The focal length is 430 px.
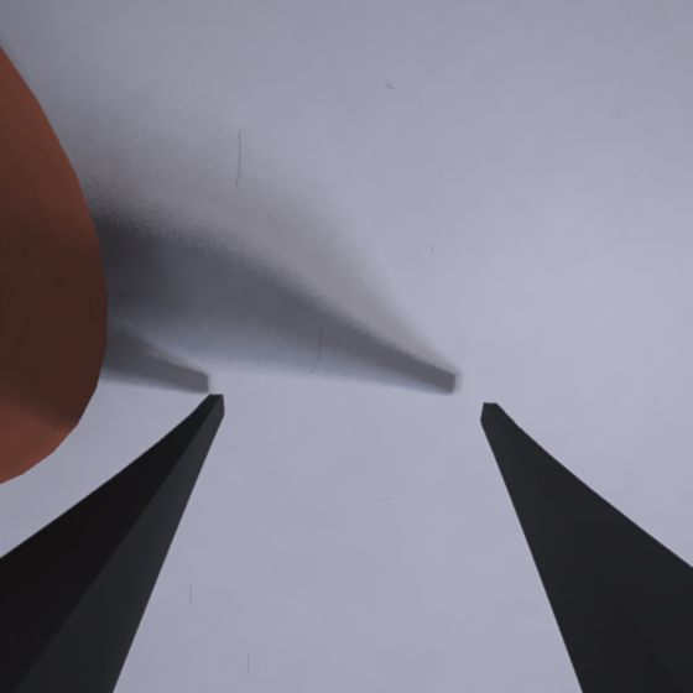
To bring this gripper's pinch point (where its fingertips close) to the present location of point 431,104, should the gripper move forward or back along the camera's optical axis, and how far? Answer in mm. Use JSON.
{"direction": "back", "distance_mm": 25}

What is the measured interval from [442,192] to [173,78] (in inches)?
2.59

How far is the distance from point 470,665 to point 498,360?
0.157m

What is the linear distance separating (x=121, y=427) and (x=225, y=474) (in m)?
0.036

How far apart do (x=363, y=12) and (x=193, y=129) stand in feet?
0.145

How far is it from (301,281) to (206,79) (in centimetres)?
5.0

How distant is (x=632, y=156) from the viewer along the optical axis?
10.3cm

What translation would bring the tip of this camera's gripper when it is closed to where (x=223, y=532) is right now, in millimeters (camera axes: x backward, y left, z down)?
(-33, 46, 50)

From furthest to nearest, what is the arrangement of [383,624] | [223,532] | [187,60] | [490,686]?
[490,686] > [383,624] > [223,532] > [187,60]

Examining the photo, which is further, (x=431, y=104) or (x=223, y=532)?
(x=223, y=532)

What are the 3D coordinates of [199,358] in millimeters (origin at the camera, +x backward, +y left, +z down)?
(-124, 42, 3)

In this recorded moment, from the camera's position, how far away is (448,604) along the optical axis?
6.94 inches

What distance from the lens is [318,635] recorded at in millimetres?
183

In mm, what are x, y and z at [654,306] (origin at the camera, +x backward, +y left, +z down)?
(-121, -86, -11)

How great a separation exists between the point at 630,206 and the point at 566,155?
0.073ft

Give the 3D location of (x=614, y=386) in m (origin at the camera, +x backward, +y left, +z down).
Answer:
(-0.132, -0.082, 0.012)

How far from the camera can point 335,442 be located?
13.9 centimetres

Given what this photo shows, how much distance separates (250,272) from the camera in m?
0.114

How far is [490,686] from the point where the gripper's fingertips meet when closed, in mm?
178

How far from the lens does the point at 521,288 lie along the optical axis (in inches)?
4.62

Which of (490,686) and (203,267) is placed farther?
(490,686)

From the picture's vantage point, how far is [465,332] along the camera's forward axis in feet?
0.403

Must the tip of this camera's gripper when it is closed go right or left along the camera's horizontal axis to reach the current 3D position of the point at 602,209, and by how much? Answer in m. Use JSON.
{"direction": "right", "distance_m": 0.063}

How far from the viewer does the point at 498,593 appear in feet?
0.571

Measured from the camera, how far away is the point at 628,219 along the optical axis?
0.110m

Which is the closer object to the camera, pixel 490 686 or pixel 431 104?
pixel 431 104

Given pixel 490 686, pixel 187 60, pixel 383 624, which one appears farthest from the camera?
pixel 490 686
